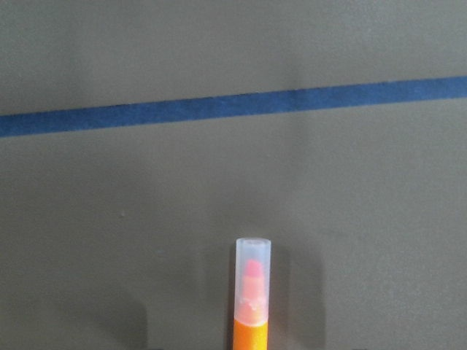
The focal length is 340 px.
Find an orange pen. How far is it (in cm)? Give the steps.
Pixel: (253, 251)
Edge pixels: (235, 293), (268, 294)
Span in the image = √((268 − 235)² + (294 − 293)²) = 33 px
Physical span ≈ 1.5 cm
Depth = focal length × physical span / span in the image = 340 × 1.5 / 33 = 15.5 cm
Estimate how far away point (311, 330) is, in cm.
16.0
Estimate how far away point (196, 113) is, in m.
0.16
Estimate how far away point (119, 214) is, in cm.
15.7
